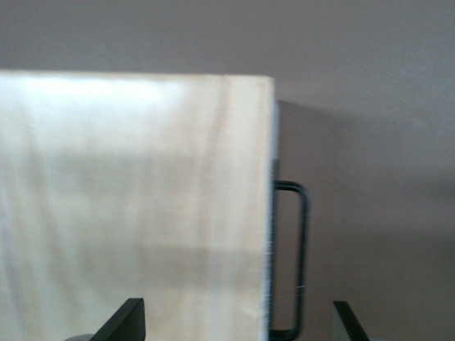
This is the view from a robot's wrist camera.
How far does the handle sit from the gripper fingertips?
19.8 cm
